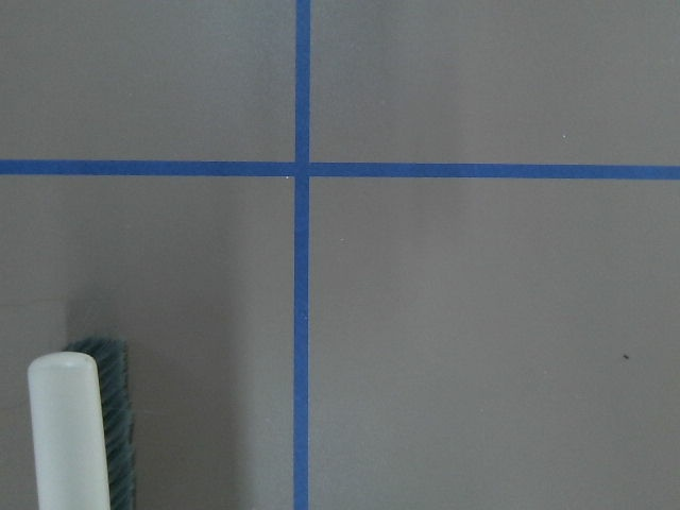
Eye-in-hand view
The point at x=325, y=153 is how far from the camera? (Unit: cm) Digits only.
33.7
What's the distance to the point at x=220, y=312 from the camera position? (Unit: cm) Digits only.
33.3
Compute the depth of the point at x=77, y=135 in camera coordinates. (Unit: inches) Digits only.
12.9
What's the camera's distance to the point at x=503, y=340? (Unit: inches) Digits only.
13.5
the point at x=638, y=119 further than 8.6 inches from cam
Yes.
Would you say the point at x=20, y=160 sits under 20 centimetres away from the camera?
No.
